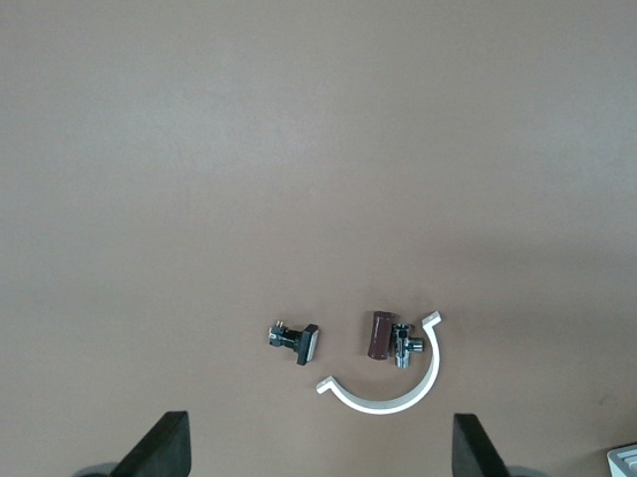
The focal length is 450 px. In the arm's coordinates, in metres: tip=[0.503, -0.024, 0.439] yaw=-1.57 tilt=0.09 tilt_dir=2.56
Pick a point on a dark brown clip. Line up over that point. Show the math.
Dark brown clip: at (379, 335)
Going straight down, the gripper lands at: (357, 263)
Offset right in the image ≈ 0.029 m
Offset up in the image ≈ -0.094 m
Image right, in the arm's axes = (cos(yaw), sin(yaw)) = (cos(-1.57), sin(-1.57)) = (0.001, -1.000)
Image up, in the arm's axes = (-sin(yaw), cos(yaw)) = (1.000, 0.001)
Move = offset right · image right + offset up · image up = 0.029 · (0.001, -1.000) + (-0.094) · (1.000, 0.001) = (-0.094, -0.029) m
New position = tip + move = (0.503, -0.024) + (-0.094, -0.029) = (0.409, -0.053) m
Length of the move = √((-0.094)² + (-0.029)²) = 0.098 m
Lined up already (within 0.02 m)? 0.098 ≥ 0.02, so no
